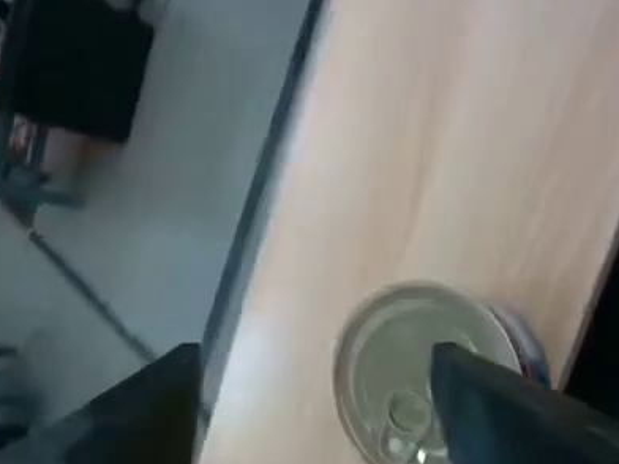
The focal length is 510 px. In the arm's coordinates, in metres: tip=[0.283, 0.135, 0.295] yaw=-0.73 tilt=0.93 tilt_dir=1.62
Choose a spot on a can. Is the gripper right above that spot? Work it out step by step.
Can: pixel (419, 314)
Spot straight below the gripper: (617, 390)
Error right in the image ≈ -0.034 m
Error up in the image ≈ 0.029 m
Image right, in the arm's axes = (cos(yaw), sin(yaw)) = (cos(-0.73), sin(-0.73)) = (0.745, -0.667)
Image up, in the arm's axes = (-sin(yaw), cos(yaw)) = (0.667, 0.745)
Move = error right × image right + error up × image up = -0.034 × (0.745, -0.667) + 0.029 × (0.667, 0.745) = (-0.006, 0.044) m
Target = tip + move = (0.283, 0.135) + (-0.006, 0.044) = (0.277, 0.179) m
Distance to move = √((-0.006)² + 0.044²) = 0.044 m
Lined up (within 0.02 m)? 0.044 ≥ 0.02, so no
